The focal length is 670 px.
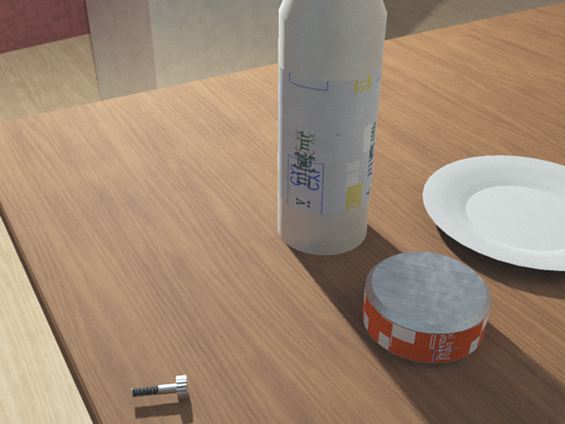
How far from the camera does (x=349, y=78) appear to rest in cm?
46.2

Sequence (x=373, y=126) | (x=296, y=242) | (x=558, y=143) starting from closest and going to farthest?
(x=373, y=126)
(x=296, y=242)
(x=558, y=143)

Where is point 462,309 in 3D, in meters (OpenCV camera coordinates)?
(0.118, 0.064, 0.440)

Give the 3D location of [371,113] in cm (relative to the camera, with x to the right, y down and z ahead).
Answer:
(6.5, -7.2, 49.2)

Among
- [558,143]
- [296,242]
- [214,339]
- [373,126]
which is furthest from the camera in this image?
[558,143]

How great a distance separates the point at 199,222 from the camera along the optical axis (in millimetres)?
581

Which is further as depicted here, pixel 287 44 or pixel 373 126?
pixel 373 126

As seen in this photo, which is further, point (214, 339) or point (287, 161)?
point (287, 161)

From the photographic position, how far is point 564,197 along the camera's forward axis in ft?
2.004

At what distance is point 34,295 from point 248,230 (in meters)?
1.048

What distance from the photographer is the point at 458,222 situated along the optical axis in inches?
22.30

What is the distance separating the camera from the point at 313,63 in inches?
18.01

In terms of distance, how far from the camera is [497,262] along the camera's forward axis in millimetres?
538

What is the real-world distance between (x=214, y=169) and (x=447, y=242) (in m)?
0.236

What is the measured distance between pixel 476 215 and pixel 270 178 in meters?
0.193

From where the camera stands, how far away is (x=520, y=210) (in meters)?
0.595

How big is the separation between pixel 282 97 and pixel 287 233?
0.117m

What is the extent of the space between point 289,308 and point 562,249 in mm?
232

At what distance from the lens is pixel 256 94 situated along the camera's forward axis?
31.87 inches

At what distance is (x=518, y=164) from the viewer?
646 mm

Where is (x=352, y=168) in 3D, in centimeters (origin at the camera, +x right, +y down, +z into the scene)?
(5.3, -3.3, 50.5)

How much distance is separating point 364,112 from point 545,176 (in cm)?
24.2

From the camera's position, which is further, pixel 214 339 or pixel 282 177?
pixel 282 177
